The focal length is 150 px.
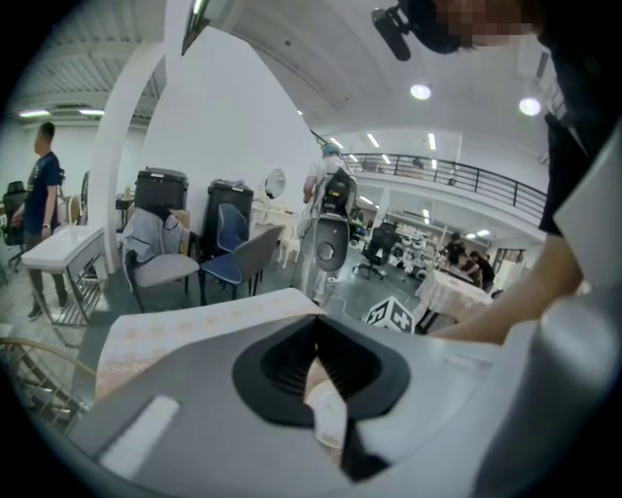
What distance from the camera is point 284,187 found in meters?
2.90

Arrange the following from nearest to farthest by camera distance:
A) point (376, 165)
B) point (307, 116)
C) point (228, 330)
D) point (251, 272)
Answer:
point (228, 330)
point (251, 272)
point (376, 165)
point (307, 116)

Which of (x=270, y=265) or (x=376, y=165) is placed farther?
(x=376, y=165)

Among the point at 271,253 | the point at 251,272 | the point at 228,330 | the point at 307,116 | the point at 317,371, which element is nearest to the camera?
the point at 317,371

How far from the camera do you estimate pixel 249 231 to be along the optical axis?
1.89 m

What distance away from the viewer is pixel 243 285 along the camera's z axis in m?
1.52

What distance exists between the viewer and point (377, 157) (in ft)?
16.52

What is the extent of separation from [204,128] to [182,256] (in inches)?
76.55

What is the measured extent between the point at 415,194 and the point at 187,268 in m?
5.41

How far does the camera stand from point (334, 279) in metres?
2.40

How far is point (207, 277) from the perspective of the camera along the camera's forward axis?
1439mm

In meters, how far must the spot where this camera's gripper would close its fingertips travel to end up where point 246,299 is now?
0.43

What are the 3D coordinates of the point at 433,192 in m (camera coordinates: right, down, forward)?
(3.683, -1.553, 3.518)

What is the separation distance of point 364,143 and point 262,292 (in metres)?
8.59

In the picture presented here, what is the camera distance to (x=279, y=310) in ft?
1.48

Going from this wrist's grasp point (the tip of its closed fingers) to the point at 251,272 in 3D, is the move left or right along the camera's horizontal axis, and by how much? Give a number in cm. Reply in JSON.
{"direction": "left", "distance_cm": 42.6}

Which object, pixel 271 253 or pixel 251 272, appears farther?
pixel 271 253

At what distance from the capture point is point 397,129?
4.84 meters

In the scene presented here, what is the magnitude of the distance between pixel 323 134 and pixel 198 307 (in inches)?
350.26

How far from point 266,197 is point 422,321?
306.7cm

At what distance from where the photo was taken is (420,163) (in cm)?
396.0

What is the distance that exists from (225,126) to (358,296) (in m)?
3.27

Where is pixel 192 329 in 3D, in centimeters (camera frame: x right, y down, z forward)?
(-29.6, 21.4, 27.6)

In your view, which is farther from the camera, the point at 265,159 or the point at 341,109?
the point at 341,109

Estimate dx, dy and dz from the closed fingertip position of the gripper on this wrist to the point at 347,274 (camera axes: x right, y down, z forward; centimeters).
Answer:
(68.4, 54.1, 261.8)

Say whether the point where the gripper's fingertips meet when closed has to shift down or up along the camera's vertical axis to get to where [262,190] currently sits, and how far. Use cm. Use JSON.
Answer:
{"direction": "up", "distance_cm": 106.0}

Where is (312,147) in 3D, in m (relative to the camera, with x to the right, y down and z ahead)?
(0.027, -2.229, 3.036)
